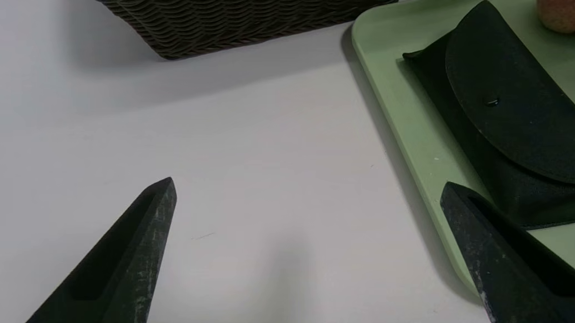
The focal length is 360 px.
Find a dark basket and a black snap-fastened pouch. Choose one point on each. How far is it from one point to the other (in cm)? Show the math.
Dark basket: pixel (187, 28), depth: about 28.5 cm
Black snap-fastened pouch: pixel (558, 175), depth: about 20.8 cm
Gap in the image plane: about 26.8 cm
Depth gap = 28.5 - 20.8 = 7.7 cm
Distance = sqrt(gap in the image plane^2 + depth gap^2) = sqrt(26.8^2 + 7.7^2) = 27.9 cm
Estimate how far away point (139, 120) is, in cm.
29.3
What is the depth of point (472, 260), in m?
0.103
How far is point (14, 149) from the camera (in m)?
0.289
